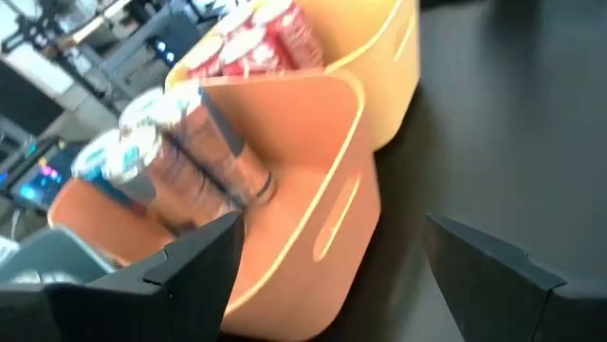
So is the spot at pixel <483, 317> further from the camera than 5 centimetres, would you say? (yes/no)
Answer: yes
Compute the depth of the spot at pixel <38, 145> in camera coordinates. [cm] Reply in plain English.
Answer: Looks like 212.7 centimetres.
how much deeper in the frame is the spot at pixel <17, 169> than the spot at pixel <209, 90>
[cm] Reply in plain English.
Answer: Looks like 171.0 centimetres.
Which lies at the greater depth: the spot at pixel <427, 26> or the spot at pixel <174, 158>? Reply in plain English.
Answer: It's the spot at pixel <427, 26>.
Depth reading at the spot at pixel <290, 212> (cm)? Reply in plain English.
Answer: Approximately 31.0 centimetres.
